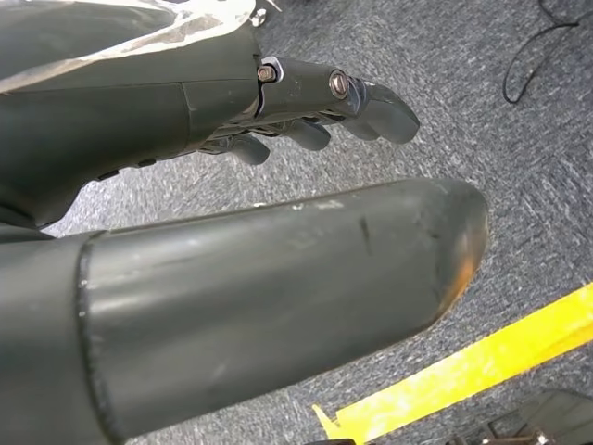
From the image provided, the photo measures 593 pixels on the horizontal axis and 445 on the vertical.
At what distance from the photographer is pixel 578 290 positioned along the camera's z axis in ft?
1.639

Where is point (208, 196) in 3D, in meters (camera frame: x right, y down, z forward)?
(-0.212, -0.064, 0.971)

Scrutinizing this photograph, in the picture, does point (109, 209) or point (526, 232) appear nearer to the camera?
point (526, 232)

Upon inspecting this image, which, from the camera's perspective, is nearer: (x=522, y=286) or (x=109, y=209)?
(x=522, y=286)

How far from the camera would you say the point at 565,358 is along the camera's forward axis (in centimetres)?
48.9

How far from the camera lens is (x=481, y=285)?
0.570 metres

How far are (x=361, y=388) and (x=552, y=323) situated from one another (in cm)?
29.2

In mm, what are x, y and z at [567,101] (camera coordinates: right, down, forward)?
(400, -178, 568)

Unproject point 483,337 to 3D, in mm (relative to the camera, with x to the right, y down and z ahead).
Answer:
(262, 162, 549)

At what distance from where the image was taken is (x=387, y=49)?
787 millimetres

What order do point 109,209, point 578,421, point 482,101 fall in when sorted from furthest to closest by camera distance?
1. point 109,209
2. point 482,101
3. point 578,421

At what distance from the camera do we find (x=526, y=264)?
543mm

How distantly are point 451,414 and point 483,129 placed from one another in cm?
43.4

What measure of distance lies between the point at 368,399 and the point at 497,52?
0.605 meters

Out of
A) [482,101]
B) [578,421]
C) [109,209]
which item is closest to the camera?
[578,421]

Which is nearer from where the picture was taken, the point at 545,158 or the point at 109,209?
the point at 545,158

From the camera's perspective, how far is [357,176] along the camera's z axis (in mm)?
744

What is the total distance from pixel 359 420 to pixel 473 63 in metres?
0.619

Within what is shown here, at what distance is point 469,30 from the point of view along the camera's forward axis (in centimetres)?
69.3

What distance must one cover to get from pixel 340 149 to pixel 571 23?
0.421 metres

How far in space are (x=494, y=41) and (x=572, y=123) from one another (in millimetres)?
204

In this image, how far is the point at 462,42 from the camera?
69.4 cm

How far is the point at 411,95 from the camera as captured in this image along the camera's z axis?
725mm
